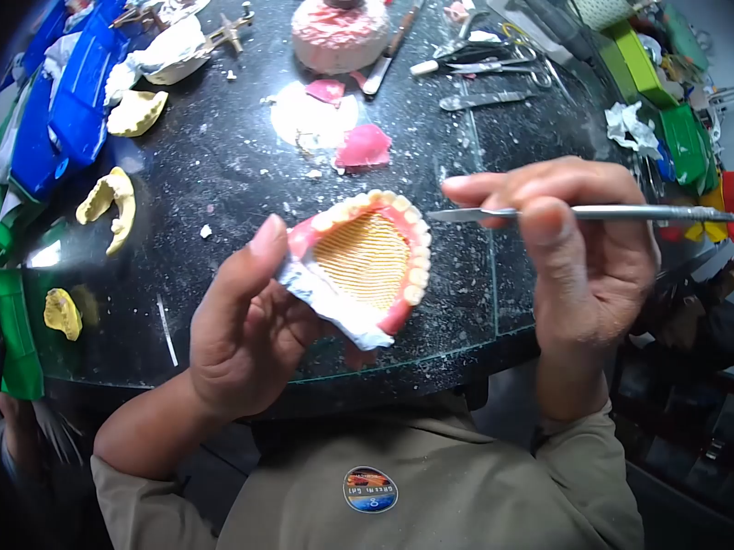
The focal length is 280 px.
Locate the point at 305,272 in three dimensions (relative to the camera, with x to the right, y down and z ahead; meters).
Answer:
(-0.024, -0.001, 0.111)

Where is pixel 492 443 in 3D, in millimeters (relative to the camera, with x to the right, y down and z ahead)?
(136, 192, 253)

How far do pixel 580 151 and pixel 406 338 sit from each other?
0.277 metres

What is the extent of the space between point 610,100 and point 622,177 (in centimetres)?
37.3

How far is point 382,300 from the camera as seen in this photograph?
123mm

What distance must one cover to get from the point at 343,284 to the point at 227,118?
168 millimetres

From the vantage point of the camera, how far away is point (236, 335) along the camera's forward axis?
105 millimetres

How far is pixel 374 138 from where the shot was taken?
0.184 meters

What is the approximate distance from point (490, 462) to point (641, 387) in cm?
185.9

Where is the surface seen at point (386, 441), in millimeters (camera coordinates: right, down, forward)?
(17, 175, 260)

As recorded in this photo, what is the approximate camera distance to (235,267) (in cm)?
9.5

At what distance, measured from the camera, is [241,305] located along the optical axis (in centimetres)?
9.9

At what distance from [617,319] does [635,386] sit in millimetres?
2005

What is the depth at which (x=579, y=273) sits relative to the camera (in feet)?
0.263

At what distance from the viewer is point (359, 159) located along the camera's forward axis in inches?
7.27

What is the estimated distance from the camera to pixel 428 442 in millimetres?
268

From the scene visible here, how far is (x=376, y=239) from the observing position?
0.453 feet
